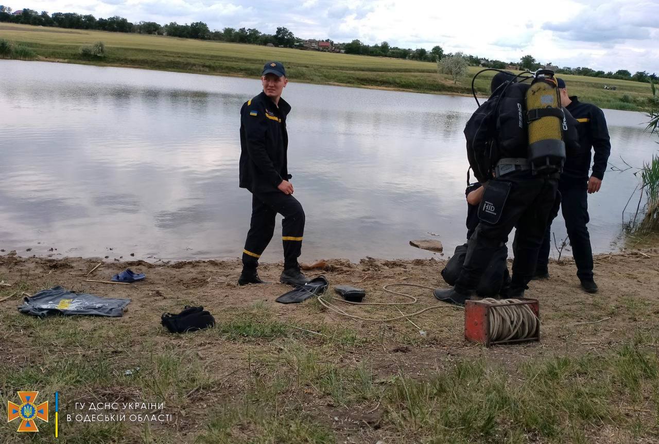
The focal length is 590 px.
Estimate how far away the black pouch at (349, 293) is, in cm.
569.9
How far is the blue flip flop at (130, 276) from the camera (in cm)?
623.4
